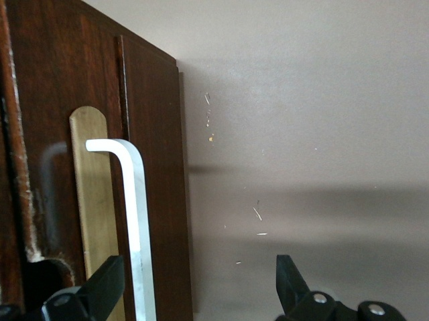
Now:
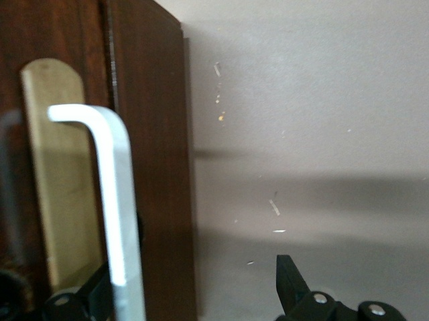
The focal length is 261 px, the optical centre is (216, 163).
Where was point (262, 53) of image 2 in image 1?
[244, 86]
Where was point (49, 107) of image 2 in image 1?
[86, 141]
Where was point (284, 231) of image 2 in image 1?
[266, 233]
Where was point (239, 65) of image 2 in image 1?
[225, 95]
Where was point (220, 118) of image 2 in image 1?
[210, 139]
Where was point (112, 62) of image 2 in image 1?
[126, 102]
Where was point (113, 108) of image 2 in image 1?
[127, 137]
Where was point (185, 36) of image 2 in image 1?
[179, 71]
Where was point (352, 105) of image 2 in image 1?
[317, 129]
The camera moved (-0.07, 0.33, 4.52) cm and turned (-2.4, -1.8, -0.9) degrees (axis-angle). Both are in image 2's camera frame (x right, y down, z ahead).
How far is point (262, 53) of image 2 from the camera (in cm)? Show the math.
In image 1: (244, 86)
Lens distortion: small
With the camera's turn undone = (244, 86) rotated by (2.4, 1.8, 0.9) degrees = (254, 74)
Disparity in y = 74 - 53 = 21 px
Pixels from centre = 74 - 163 = -89 px
Depth = (focal length * move down - pixels from centre * move ahead) / disparity = (261 * 0.33 - (-89) * 4.52) / 21 = (86.13 - (-402.28)) / 21 = 488.41 / 21 = 23.3 cm
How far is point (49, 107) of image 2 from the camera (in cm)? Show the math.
In image 1: (86, 141)
Lens distortion: small
With the camera's turn undone = (86, 141) rotated by (2.4, 1.8, 0.9) degrees = (96, 128)
Disparity in x = 96 - 49 = 47 px
Pixels from centre = 96 - 216 = -120 px
Depth = (focal length * move right - pixels from centre * move ahead) / disparity = (261 * (-0.07) - (-120) * 4.52) / 47 = (-18.27 - (-542.4)) / 47 = 524.13 / 47 = 11.2 cm
